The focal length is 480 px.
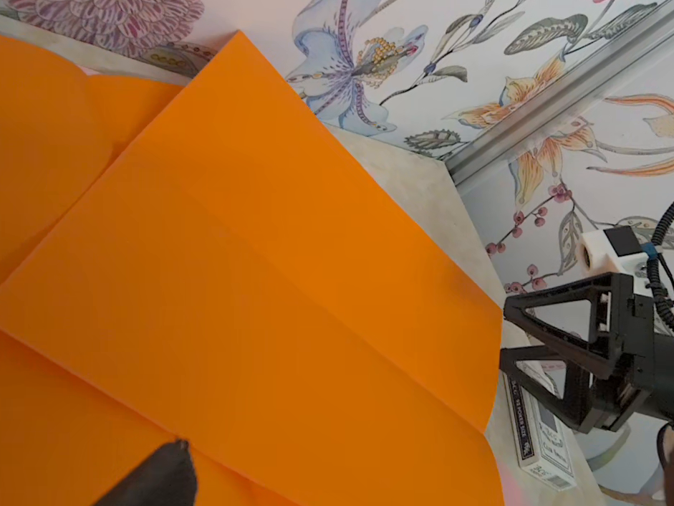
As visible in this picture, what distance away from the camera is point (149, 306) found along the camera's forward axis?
0.211 m

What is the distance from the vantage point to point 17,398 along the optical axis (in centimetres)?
17.1

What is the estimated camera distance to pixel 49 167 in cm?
20.4

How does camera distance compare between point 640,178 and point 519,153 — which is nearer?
point 640,178

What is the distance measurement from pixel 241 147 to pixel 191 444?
0.472 feet

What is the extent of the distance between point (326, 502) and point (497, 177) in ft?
1.610

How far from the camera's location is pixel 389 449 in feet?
0.898

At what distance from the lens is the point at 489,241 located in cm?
63.0

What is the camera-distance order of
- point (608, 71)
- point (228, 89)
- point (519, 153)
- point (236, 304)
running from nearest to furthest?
1. point (236, 304)
2. point (228, 89)
3. point (608, 71)
4. point (519, 153)

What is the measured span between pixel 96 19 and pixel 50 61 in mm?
56

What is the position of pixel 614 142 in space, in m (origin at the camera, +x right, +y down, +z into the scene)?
(0.338, -0.125, 0.525)

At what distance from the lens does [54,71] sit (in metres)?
0.223

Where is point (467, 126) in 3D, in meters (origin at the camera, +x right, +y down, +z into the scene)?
(0.160, -0.145, 0.558)

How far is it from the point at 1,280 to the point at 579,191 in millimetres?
559

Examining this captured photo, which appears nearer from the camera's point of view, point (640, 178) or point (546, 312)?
point (546, 312)

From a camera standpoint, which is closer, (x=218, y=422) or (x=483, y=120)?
(x=218, y=422)

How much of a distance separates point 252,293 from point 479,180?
462mm

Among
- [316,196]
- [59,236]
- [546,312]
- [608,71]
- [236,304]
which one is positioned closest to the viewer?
[59,236]

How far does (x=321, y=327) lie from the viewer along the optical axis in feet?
0.928

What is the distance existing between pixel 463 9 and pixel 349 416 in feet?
0.951

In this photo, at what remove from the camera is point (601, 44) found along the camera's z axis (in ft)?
1.618

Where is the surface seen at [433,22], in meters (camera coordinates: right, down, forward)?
(0.076, -0.169, 0.355)

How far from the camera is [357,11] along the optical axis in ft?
1.043
